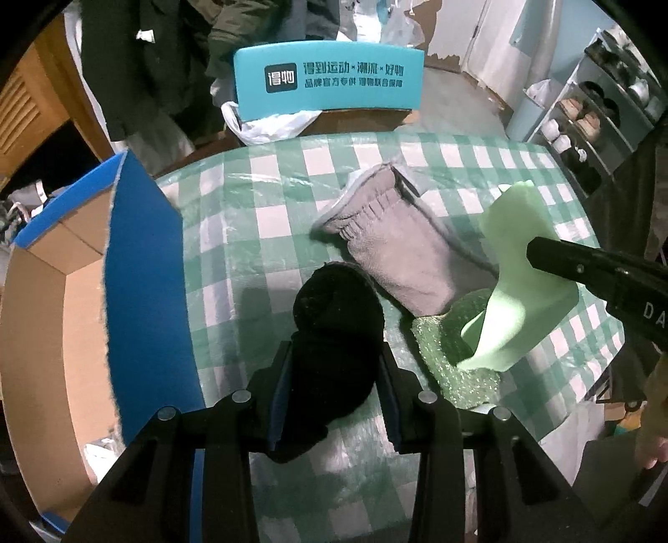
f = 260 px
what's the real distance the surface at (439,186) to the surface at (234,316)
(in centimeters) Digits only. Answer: 26.8
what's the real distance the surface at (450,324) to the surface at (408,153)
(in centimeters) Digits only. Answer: 21.5
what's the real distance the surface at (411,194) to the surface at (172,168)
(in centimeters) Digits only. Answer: 69.8
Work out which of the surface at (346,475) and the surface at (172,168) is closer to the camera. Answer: surface at (346,475)
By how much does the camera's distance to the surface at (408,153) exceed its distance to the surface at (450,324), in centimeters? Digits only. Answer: 10.0
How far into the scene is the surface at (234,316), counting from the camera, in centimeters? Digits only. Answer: 19.5
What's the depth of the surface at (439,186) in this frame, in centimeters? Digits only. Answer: 27.8
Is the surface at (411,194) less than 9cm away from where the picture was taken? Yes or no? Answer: No.
